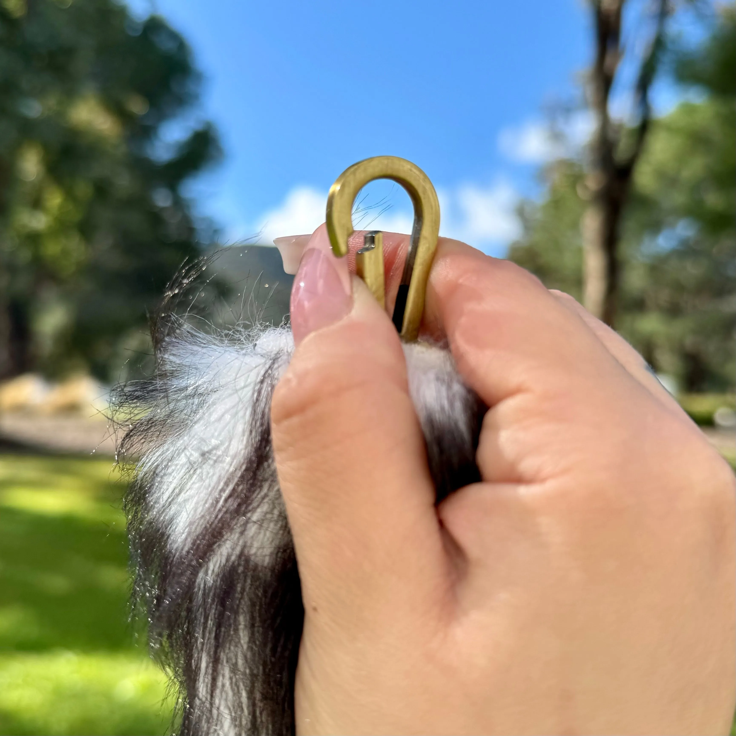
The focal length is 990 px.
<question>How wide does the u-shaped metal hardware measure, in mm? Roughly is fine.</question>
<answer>Looks like 18 mm.</answer>
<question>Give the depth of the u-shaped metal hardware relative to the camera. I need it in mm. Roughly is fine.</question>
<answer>Depth: 164 mm.</answer>
